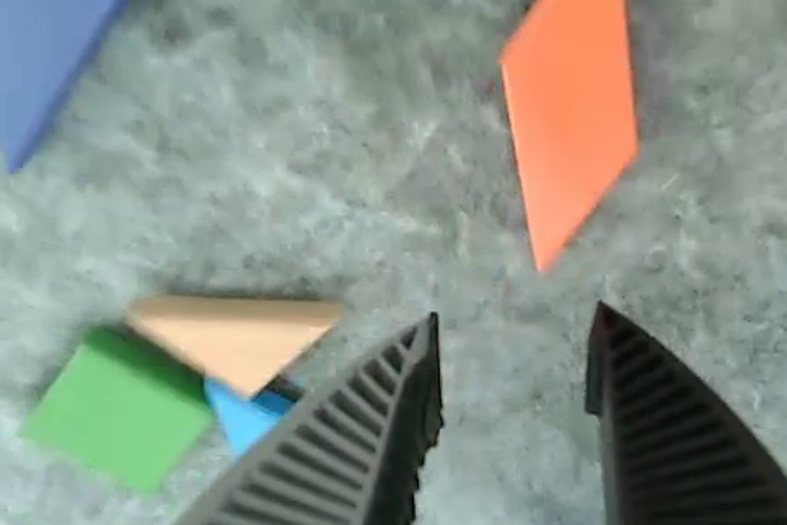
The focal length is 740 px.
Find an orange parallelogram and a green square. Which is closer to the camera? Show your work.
Orange parallelogram: pixel (572, 100), depth ≈ 15.4 cm
Green square: pixel (113, 406), depth ≈ 18.8 cm
Compare the depths: 15.4 < 18.8
Answer: orange parallelogram
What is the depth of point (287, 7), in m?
0.15
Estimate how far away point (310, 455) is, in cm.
9.1
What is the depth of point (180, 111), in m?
0.16
